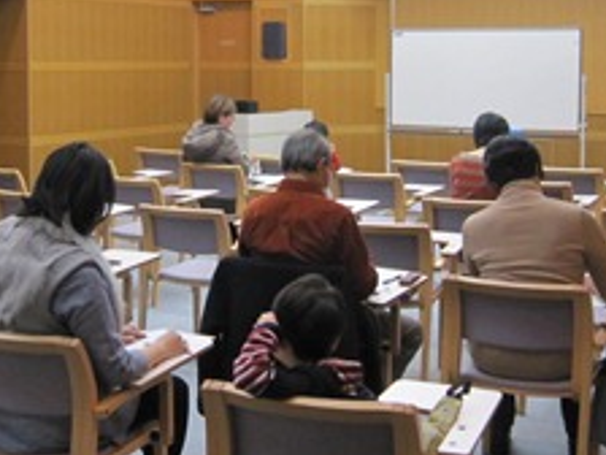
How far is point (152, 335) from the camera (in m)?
3.14
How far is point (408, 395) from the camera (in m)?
2.67
